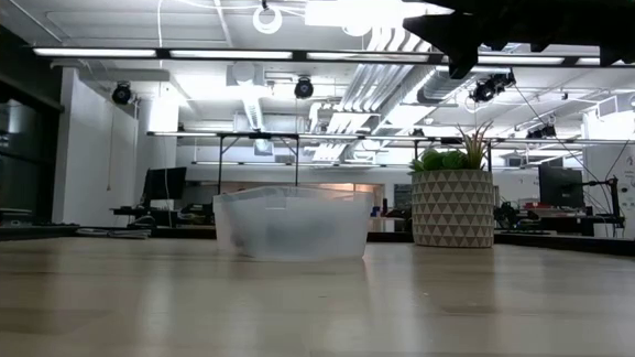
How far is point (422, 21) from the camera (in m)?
0.39
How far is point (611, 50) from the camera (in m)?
0.36
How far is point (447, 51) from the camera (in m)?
0.40
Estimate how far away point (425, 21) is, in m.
0.39
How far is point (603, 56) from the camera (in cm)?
36.8
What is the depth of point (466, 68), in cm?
42.2
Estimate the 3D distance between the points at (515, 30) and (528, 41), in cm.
2.9
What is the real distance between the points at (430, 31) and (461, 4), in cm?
5.6
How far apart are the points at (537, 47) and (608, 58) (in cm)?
6.5
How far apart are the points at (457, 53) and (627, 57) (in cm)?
17.8
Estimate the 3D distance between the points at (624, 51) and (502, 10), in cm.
12.2
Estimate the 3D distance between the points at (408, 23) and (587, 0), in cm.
15.8
